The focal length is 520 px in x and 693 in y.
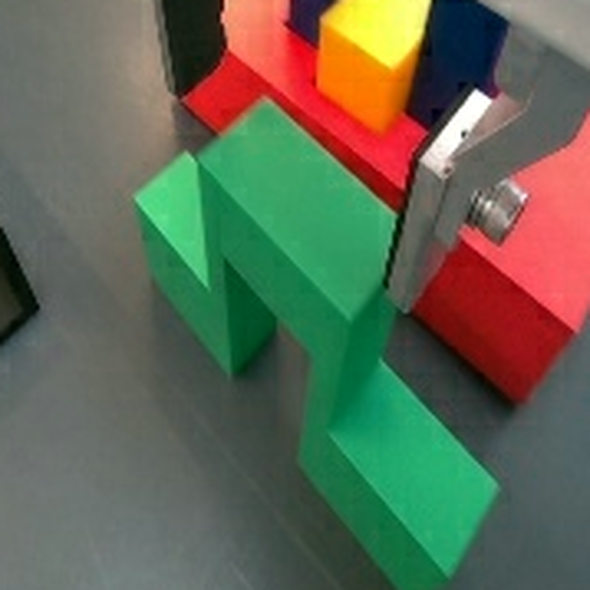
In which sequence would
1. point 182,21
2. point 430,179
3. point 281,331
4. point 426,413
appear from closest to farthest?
point 430,179, point 182,21, point 426,413, point 281,331

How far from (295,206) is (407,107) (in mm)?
106

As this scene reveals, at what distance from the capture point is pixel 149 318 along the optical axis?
0.801 ft

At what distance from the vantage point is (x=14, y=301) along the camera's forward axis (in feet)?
0.78

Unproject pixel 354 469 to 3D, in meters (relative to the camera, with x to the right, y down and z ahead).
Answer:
(0.020, 0.044, 0.177)

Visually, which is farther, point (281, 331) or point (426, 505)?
point (281, 331)

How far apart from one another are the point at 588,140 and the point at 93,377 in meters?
0.23

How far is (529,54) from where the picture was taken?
0.290ft

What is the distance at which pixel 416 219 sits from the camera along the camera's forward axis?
0.12 metres

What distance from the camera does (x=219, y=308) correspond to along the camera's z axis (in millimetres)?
202

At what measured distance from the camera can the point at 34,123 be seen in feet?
0.96

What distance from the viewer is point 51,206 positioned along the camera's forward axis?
268mm

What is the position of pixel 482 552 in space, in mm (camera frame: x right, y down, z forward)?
(74, 76, 210)

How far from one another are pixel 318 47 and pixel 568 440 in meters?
0.18

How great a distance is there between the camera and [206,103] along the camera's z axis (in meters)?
0.28

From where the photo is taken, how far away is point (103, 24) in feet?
1.09

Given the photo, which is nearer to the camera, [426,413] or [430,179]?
[430,179]

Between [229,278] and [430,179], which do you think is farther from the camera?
[229,278]

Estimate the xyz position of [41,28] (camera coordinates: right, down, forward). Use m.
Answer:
(-0.171, -0.135, 0.329)

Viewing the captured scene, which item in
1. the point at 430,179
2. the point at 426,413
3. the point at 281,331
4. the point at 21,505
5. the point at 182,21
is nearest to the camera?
the point at 430,179

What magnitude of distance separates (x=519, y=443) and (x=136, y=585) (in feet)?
0.54

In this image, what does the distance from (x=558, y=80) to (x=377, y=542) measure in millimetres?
144
